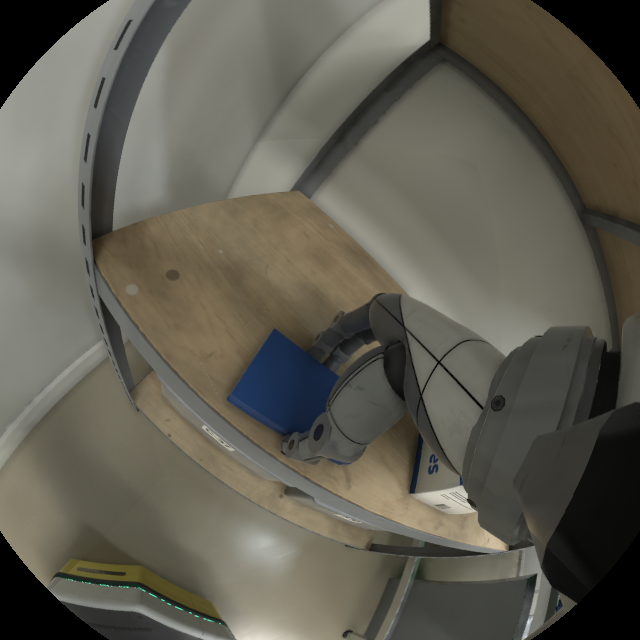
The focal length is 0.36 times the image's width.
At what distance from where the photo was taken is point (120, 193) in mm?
246

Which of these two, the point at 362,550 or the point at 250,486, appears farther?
the point at 362,550

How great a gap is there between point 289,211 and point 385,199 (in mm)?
202

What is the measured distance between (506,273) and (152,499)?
1.053 meters

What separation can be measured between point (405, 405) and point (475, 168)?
1.579ft

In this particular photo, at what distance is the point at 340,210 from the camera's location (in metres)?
0.467

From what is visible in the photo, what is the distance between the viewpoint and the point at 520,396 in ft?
0.109

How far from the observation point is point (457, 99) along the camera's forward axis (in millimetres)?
240

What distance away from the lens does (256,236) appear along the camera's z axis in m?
0.276

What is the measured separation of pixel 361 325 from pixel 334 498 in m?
0.150

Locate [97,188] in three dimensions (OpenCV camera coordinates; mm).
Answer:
(-179, -106, 101)

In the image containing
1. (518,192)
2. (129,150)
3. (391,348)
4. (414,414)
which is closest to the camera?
(414,414)

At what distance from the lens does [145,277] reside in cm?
15.4

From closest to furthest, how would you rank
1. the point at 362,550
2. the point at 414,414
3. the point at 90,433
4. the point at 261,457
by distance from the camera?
the point at 414,414 → the point at 261,457 → the point at 90,433 → the point at 362,550

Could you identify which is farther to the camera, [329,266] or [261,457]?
[329,266]

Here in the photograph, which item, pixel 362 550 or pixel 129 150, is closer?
pixel 129 150

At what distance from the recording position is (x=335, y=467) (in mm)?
168

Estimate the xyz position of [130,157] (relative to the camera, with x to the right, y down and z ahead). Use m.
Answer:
(-0.298, -0.255, 0.209)

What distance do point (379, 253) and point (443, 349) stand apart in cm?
45.9

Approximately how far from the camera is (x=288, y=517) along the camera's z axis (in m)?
0.494

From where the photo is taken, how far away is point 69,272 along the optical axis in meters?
0.236

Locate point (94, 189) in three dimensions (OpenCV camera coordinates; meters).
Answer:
(-0.180, -0.104, 0.099)

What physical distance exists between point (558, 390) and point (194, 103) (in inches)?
19.07
